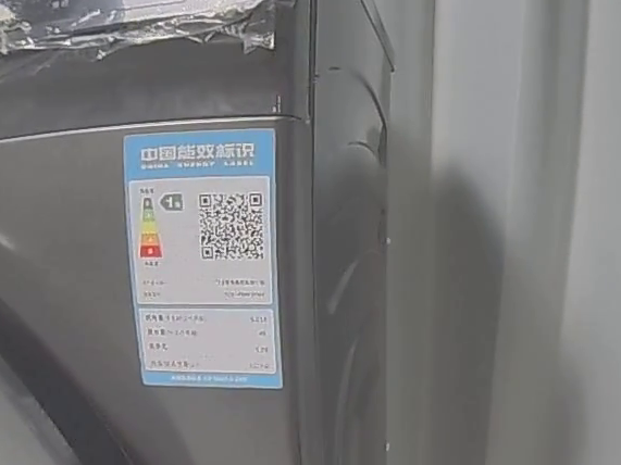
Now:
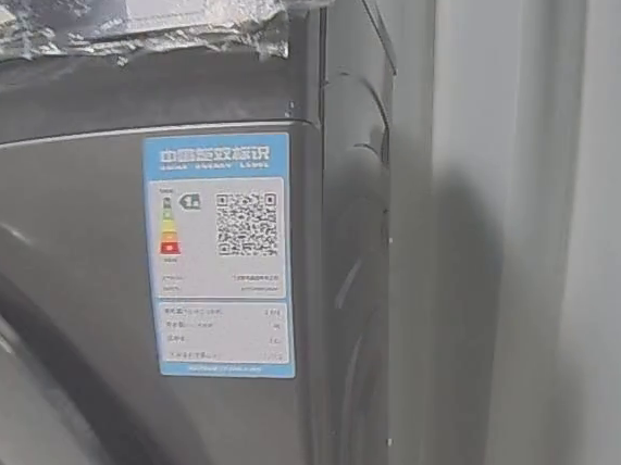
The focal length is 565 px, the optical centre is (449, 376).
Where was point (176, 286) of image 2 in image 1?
[157, 291]
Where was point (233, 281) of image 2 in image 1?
[216, 286]
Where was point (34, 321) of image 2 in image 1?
[13, 327]
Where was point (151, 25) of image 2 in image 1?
[131, 16]
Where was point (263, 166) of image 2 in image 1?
[248, 164]
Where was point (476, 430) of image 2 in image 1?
[476, 435]
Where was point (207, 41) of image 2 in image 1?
[188, 33]
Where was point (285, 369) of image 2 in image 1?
[272, 379]
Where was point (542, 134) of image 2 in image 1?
[543, 133]
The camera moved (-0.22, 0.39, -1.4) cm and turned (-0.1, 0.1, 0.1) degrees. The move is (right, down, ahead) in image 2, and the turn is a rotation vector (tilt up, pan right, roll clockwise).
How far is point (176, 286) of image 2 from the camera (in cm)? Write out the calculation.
In image 1: (157, 291)
Lens distortion: too large to triangulate
Depth ≈ 24.2 cm
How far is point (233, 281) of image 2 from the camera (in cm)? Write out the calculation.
In image 1: (216, 286)
Lens distortion: too large to triangulate
Depth ≈ 24.2 cm
